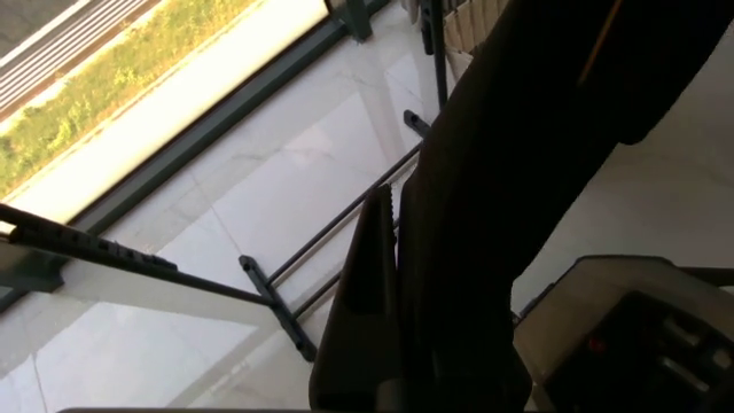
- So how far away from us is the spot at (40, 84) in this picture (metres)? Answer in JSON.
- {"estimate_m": 2.353}
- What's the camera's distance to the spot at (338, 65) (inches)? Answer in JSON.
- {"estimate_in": 43.6}
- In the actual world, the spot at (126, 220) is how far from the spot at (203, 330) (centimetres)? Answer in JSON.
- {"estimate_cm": 42.0}
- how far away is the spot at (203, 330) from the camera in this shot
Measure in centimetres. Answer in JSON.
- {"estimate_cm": 95.1}
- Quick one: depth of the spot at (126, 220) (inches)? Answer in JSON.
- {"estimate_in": 43.0}
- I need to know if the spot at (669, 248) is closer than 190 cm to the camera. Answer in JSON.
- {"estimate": true}
